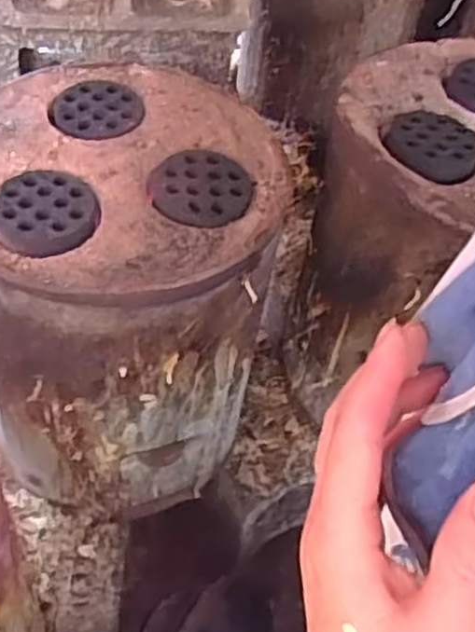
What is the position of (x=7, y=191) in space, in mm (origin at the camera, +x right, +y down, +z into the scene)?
(-227, -123, 704)

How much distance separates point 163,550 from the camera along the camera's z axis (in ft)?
4.33

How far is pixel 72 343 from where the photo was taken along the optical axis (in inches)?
27.36

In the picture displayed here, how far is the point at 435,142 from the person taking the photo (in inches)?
32.37

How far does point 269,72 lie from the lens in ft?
5.11

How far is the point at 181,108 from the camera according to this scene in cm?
82.9

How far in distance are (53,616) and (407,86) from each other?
2.566ft

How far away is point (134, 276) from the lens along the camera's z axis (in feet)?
2.17

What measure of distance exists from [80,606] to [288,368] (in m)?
0.46

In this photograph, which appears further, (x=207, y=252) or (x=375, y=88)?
(x=375, y=88)

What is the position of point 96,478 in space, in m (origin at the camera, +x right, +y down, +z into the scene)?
(-0.174, 0.199, 0.915)

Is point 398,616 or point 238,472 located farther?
point 238,472

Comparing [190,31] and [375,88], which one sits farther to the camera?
[190,31]

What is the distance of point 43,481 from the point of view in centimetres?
95.9

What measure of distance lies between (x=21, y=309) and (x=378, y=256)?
1.307ft

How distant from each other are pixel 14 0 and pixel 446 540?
3.291ft

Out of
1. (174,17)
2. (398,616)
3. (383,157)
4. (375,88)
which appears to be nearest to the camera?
(398,616)

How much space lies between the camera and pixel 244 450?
3.594ft

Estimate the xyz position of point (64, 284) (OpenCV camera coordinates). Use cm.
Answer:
(-15.3, -2.8, 64.1)

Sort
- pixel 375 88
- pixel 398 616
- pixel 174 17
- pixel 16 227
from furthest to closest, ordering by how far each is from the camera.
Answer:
pixel 174 17 > pixel 375 88 > pixel 16 227 > pixel 398 616

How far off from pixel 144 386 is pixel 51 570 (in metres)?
0.34

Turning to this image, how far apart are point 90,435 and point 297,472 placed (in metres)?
0.38

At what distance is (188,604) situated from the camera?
1.01 meters
